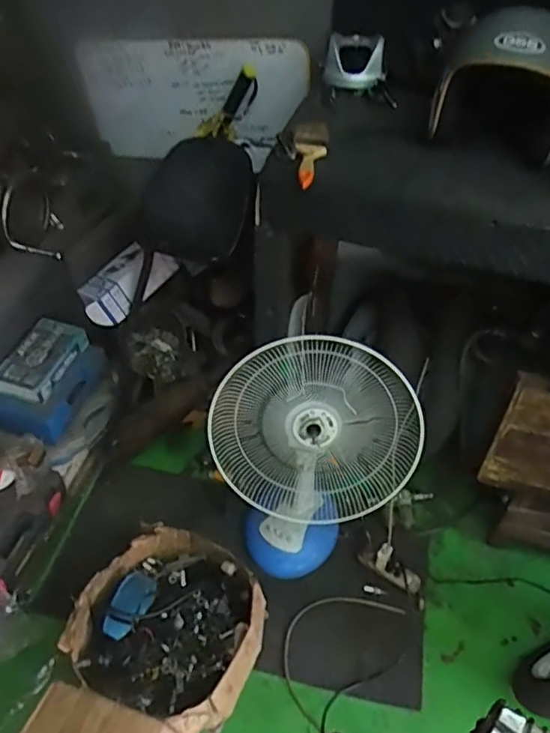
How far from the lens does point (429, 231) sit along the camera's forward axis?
114.2 centimetres

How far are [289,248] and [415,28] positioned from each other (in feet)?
1.752

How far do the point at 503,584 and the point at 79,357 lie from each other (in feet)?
4.106

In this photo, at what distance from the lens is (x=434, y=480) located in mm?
1573

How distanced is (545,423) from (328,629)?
68.8 centimetres

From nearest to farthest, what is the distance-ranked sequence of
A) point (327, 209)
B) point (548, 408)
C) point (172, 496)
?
point (327, 209)
point (548, 408)
point (172, 496)

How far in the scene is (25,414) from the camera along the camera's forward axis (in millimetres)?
1457

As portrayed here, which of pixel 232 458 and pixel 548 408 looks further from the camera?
pixel 232 458

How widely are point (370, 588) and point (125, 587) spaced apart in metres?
0.589

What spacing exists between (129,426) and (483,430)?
3.038 feet

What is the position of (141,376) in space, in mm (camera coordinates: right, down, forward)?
(-379, 29, 1660)

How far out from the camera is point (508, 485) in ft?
4.499

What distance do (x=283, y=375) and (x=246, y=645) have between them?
0.547 meters

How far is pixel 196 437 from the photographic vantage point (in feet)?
5.636

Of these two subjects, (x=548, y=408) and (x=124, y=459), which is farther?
(x=124, y=459)

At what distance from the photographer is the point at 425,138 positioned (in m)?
1.060

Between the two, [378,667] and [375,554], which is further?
[375,554]

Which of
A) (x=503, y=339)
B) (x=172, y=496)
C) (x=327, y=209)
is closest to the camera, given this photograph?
(x=327, y=209)

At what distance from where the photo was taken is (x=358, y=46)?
1259 mm

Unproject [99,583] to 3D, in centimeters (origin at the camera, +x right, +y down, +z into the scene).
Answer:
(-37.7, 46.6, 125.0)

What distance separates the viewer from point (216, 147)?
1370 mm

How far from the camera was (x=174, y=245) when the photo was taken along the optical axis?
5.220ft

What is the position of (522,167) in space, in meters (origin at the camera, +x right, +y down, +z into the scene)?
(0.439, -0.353, 1.032)
